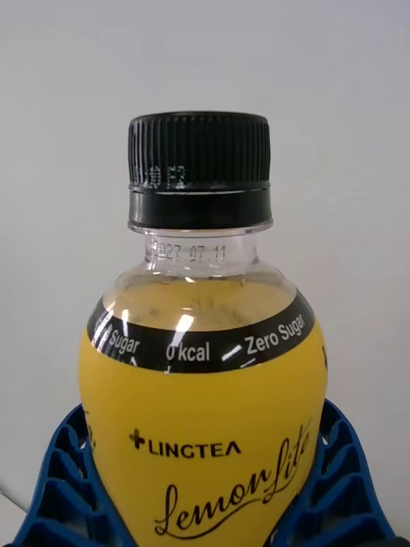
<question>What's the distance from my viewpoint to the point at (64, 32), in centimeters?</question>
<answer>It's roughly 27.5 cm from the lens.</answer>
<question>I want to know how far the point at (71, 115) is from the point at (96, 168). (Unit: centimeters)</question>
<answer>They're about 5.2 cm apart.</answer>
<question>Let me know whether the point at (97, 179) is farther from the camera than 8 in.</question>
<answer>yep</answer>
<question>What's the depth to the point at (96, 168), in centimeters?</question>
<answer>Depth: 28.2 cm.</answer>
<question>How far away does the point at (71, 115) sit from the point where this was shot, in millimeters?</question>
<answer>Roughly 284 mm.</answer>
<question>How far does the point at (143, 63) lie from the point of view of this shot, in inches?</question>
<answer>Roughly 10.0 in from the viewpoint.</answer>
